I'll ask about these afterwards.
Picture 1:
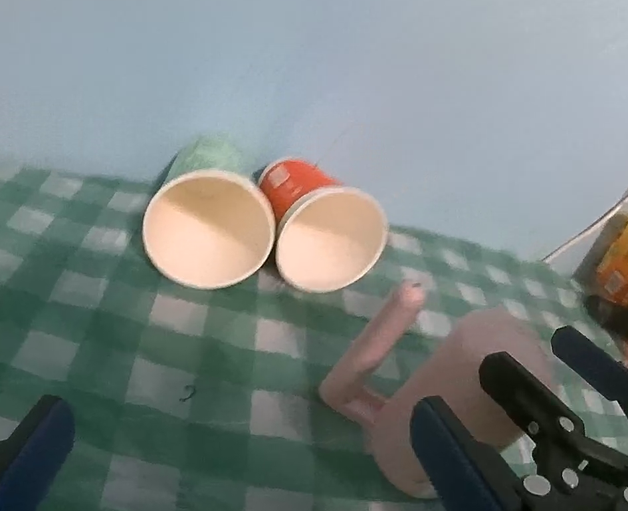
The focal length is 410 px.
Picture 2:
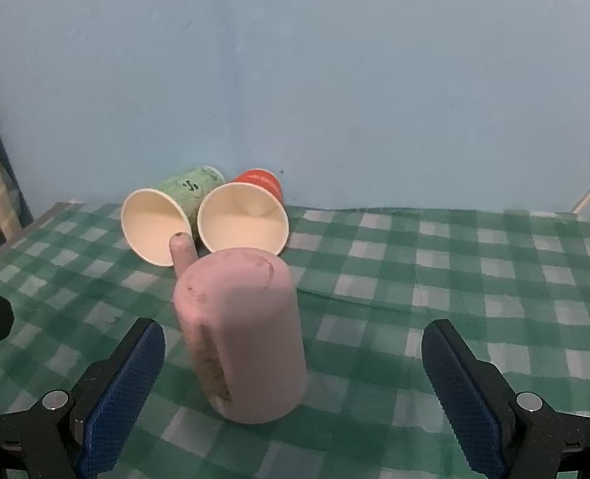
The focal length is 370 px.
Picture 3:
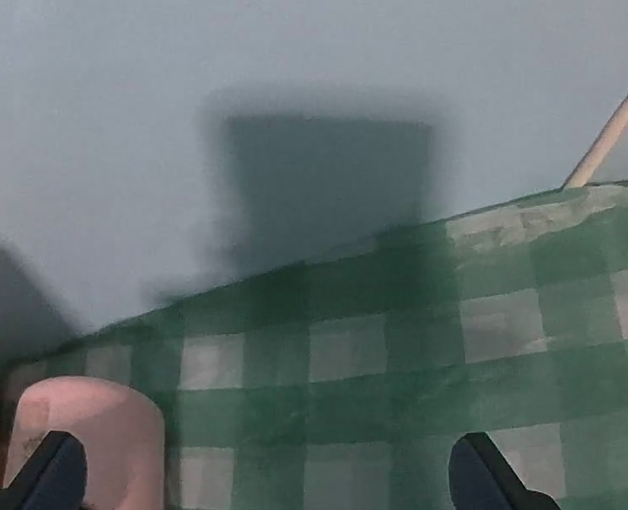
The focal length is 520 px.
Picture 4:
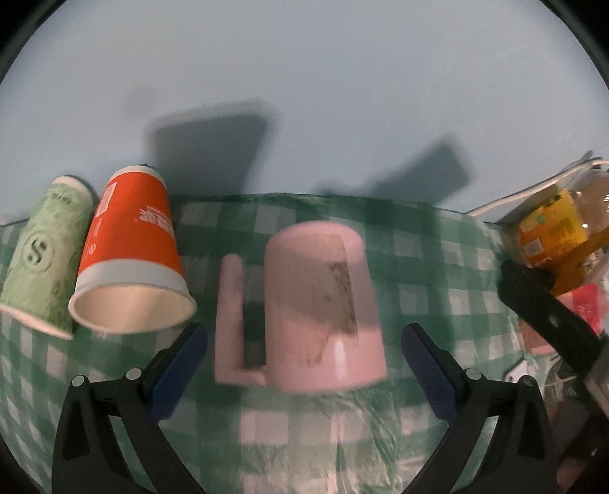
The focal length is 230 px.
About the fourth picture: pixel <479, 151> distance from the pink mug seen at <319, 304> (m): 0.208
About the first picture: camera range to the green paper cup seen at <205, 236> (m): 0.304
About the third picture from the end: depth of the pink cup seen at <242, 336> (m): 0.185
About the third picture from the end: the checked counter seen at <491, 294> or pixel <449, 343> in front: pixel <449, 343>
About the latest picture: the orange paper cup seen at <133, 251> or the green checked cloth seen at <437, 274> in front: orange paper cup
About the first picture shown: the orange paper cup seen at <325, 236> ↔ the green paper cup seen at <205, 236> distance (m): 0.101
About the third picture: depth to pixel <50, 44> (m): 0.153
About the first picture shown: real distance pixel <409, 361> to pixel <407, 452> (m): 0.105
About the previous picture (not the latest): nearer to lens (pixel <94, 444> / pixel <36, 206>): pixel <94, 444>
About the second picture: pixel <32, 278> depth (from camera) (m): 0.380
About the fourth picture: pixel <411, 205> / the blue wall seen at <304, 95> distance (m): 0.180
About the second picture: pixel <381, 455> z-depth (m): 0.198
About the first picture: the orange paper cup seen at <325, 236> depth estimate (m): 0.345
